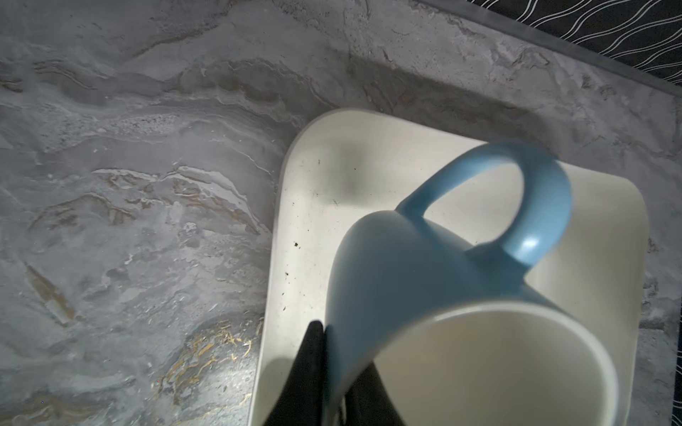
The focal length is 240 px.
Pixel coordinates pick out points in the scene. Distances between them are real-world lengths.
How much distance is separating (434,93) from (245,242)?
0.241 metres

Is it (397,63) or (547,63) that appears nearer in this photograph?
(397,63)

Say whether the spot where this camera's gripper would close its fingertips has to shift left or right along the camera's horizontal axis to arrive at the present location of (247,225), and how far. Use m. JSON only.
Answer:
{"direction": "left", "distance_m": 0.077}

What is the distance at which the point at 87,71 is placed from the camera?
0.587ft

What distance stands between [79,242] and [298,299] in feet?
0.569

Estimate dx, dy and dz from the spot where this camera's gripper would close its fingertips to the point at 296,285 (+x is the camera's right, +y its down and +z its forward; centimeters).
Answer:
(-3.6, 2.4, 12.8)

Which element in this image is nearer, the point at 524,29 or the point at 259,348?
the point at 259,348

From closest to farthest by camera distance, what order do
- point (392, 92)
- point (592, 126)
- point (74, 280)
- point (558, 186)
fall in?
point (558, 186) < point (74, 280) < point (392, 92) < point (592, 126)

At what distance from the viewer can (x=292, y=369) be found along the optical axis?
0.071 m

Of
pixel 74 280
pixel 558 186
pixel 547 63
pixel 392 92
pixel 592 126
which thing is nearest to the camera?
pixel 558 186

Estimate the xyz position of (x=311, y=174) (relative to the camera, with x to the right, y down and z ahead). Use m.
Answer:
(-0.023, -0.022, 0.225)

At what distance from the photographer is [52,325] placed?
6.97 inches

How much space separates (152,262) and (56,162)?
0.095 m

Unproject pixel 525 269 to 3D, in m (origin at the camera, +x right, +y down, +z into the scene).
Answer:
(0.053, 0.018, 0.067)

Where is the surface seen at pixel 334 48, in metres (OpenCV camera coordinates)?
(-0.001, -0.136, 0.229)

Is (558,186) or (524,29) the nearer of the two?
(558,186)

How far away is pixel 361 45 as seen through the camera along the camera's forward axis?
0.236 metres

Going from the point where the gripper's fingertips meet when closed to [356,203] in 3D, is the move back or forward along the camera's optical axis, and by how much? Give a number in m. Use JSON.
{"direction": "forward", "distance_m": 0.143}

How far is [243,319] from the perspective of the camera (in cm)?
21.2

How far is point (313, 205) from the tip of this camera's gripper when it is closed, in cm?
14.2

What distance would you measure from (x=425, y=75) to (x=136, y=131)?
27.3 centimetres

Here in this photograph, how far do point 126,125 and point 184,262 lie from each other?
0.362 feet

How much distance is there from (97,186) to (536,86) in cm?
46.6

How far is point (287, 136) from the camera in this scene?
0.219 m

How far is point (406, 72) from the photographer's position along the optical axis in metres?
0.250

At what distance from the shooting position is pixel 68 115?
0.580 feet

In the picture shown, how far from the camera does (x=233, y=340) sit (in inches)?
8.29
